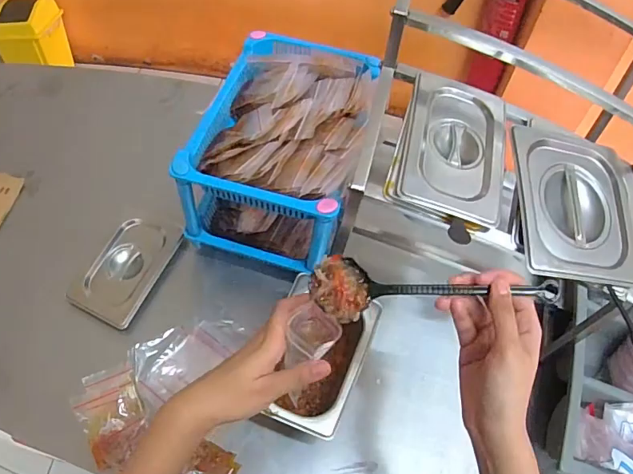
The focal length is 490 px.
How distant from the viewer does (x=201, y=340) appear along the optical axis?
0.638 metres

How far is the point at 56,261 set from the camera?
2.215 ft

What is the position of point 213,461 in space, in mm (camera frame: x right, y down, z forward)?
(-122, 273, 543)

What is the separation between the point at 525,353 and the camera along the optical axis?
32.9 cm

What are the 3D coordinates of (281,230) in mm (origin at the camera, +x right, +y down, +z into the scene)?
(-48, -9, 689)

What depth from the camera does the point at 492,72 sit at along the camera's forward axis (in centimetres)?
163.4

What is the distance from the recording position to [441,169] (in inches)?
20.17

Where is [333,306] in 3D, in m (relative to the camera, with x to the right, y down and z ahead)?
(0.012, 0.050, 0.356)

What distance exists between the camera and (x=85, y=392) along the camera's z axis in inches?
22.01

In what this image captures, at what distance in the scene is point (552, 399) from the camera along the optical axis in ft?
2.073

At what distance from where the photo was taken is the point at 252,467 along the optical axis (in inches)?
22.10

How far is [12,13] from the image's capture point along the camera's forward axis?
67.72 inches

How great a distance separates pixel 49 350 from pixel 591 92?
2.686 ft

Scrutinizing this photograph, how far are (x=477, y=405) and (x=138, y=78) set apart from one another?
84.1cm
